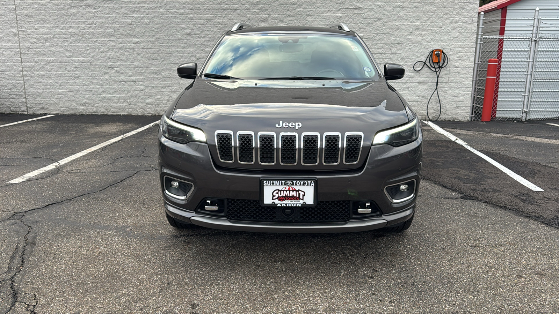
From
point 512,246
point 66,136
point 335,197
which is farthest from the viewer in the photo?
point 66,136

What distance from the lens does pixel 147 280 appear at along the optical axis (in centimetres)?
262

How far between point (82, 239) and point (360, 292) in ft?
7.06

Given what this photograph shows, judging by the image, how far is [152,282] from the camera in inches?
103

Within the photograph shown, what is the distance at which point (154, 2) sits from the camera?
949 cm

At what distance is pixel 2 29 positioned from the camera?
984 cm

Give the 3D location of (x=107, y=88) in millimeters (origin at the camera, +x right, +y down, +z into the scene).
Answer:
(-4115, -1633, 9914)

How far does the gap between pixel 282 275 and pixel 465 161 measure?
405cm

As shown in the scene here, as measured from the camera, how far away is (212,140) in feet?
8.53

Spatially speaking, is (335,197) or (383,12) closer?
(335,197)

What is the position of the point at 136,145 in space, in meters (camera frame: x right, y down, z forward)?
(-2.27, -0.18, 6.59)

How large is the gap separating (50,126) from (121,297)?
713 cm

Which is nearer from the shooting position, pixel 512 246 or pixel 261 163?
pixel 261 163

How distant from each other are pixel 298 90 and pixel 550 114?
9.15 m

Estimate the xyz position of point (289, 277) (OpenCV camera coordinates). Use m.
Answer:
(0.07, 0.78, 2.67)

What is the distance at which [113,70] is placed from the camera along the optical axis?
32.3 ft

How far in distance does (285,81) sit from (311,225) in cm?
142

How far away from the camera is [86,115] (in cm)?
995

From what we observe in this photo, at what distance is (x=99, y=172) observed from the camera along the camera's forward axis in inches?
200

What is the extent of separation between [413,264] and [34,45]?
10296 millimetres

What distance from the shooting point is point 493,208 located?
3938 mm

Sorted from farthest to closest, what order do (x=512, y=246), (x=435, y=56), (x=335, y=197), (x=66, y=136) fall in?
(x=435, y=56) → (x=66, y=136) → (x=512, y=246) → (x=335, y=197)
